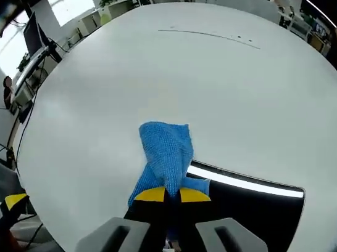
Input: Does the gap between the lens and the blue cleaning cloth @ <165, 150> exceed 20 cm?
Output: No
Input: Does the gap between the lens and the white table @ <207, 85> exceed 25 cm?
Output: No
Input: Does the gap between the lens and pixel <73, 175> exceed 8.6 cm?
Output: Yes
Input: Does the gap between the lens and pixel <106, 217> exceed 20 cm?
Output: No
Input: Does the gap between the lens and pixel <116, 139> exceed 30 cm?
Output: No
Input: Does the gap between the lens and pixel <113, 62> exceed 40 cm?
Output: No
